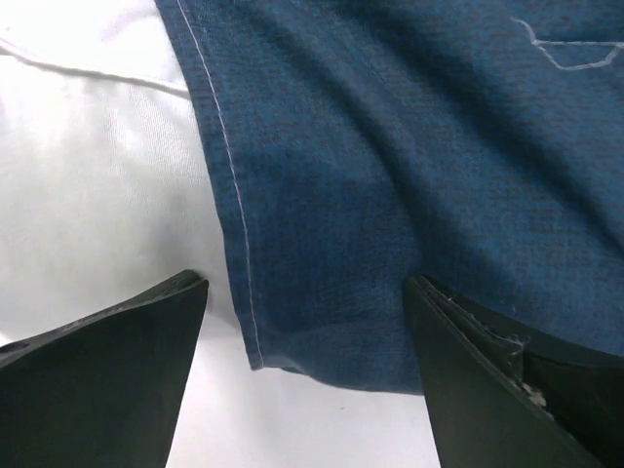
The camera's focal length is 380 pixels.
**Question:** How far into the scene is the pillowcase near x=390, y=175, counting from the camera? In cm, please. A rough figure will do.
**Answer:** approximately 12 cm

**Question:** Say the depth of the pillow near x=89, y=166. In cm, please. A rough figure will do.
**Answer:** approximately 12 cm

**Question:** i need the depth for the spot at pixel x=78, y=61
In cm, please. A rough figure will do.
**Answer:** approximately 11 cm

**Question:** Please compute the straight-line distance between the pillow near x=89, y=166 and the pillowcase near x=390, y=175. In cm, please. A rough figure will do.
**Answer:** approximately 9 cm

